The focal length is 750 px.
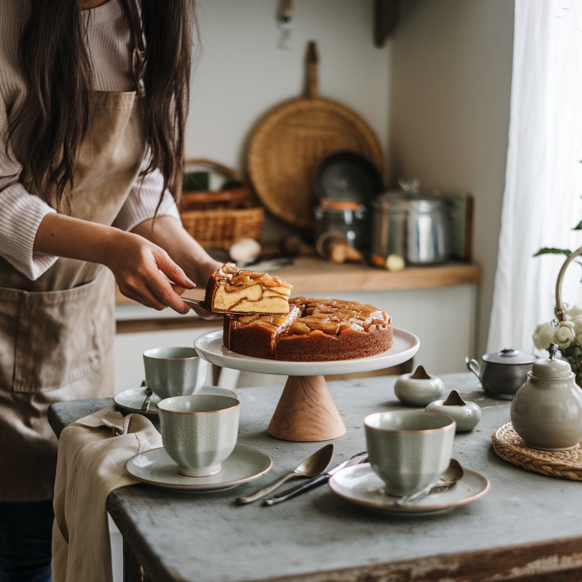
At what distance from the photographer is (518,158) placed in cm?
221

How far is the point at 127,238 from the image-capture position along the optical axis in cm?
119

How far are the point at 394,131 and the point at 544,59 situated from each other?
3.50 ft

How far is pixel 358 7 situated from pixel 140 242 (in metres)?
2.18

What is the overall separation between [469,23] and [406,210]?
661mm

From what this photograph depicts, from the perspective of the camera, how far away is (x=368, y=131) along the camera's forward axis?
3.03 metres

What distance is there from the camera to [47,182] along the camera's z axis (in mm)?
1349

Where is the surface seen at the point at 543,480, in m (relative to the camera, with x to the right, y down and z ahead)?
(0.32, 0.24, 0.96)

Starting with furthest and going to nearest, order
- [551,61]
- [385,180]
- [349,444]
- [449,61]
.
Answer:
[385,180], [449,61], [551,61], [349,444]

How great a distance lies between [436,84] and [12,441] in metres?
2.00

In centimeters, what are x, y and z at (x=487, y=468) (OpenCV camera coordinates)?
(26, 24, 100)

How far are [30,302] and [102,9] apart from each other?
1.91ft

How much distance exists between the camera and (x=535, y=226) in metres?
2.17

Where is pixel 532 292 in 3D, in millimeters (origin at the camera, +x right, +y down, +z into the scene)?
(707, 4, 2184)

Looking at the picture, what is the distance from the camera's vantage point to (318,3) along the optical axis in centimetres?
296

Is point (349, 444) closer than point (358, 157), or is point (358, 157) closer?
point (349, 444)

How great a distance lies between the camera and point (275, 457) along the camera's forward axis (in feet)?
3.43

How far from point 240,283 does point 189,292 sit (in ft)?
0.79

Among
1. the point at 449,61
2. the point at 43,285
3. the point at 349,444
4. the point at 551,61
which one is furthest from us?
the point at 449,61

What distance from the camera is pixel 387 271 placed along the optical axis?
98.5 inches

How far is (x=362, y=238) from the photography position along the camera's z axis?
9.43ft

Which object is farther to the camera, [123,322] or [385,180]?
[385,180]

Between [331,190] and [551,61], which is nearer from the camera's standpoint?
[551,61]
